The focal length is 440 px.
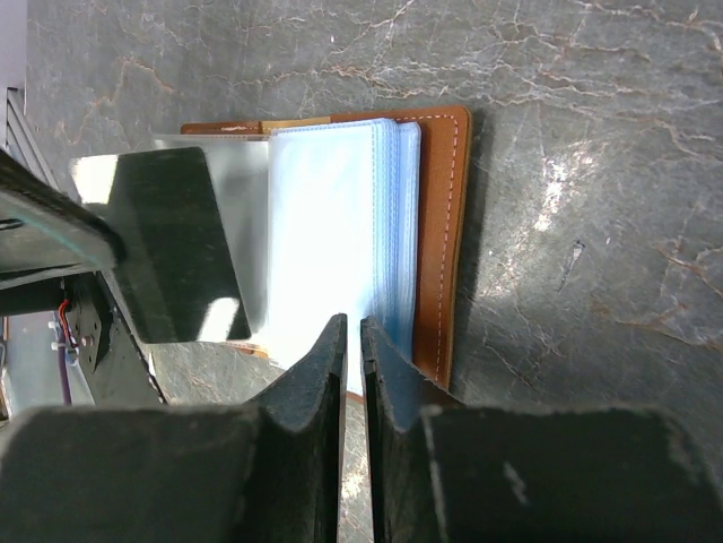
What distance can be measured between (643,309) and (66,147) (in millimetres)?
472

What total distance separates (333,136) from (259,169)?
0.05m

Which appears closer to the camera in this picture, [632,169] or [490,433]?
[490,433]

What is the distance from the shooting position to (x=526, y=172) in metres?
0.12

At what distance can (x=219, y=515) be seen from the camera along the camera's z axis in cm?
3.0

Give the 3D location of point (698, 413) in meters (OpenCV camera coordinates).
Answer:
(0.075, 0.031, 0.097)

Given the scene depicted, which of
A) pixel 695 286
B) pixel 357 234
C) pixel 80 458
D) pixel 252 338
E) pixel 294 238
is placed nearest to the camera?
pixel 80 458

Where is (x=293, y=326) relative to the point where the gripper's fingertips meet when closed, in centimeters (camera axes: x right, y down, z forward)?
(-2.4, 0.3, 2.6)

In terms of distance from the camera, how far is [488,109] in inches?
4.87

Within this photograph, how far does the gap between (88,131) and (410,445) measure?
0.41 m

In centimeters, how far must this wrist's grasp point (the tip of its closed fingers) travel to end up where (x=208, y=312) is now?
7.5

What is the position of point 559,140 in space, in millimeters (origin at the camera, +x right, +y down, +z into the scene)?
(51, -34, 112)

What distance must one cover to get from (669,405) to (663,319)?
0.065ft

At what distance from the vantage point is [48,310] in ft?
1.30

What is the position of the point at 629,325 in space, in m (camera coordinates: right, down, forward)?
(0.064, 0.012, 0.105)

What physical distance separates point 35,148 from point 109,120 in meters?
0.24

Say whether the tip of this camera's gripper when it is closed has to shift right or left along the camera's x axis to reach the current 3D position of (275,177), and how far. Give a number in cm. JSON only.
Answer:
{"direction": "left", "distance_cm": 3.0}

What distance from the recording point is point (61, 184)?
0.43 m

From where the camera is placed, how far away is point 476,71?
0.410 ft

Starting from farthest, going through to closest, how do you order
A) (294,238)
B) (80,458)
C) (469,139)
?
(294,238) → (469,139) → (80,458)

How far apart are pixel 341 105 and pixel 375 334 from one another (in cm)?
8.8

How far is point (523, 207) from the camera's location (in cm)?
12.0

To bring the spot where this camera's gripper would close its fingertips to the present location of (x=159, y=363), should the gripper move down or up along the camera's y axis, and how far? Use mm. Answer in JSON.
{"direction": "down", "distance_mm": 44}

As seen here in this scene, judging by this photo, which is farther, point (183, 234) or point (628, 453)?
point (183, 234)

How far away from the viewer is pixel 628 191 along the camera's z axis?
0.335ft

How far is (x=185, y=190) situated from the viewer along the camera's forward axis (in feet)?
0.55
